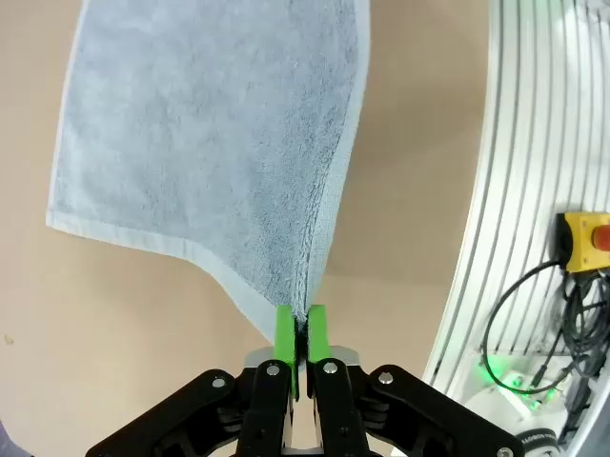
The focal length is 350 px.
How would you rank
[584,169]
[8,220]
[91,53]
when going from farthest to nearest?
[584,169] > [8,220] > [91,53]

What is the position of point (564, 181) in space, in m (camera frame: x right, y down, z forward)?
(0.373, -0.076, 0.389)

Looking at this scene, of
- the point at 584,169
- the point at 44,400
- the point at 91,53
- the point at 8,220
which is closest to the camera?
the point at 91,53

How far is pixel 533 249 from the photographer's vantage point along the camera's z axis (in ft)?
1.34

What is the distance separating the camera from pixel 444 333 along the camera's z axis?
1.412 ft

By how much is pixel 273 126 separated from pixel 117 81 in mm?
154

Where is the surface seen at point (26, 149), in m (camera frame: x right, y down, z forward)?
(-0.289, -0.088, 0.268)

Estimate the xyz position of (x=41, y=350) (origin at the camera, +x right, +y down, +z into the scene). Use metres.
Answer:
(-0.317, 0.141, 0.313)

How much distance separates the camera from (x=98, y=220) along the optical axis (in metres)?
0.28

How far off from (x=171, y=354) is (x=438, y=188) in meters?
0.28

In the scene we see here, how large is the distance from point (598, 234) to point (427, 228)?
285mm

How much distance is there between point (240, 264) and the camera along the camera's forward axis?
0.881 ft

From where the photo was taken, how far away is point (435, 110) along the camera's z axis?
25.4cm

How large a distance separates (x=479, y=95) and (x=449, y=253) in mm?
139

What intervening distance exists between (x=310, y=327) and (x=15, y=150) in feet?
1.19

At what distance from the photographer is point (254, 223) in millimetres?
259

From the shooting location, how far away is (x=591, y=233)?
0.34 meters

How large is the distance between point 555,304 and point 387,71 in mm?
433

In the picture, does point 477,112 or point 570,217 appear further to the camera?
point 570,217

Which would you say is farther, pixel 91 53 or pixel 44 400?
pixel 44 400

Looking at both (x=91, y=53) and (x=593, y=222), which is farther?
(x=593, y=222)

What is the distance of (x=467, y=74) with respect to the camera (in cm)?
24.6

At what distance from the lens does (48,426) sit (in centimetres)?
34.0
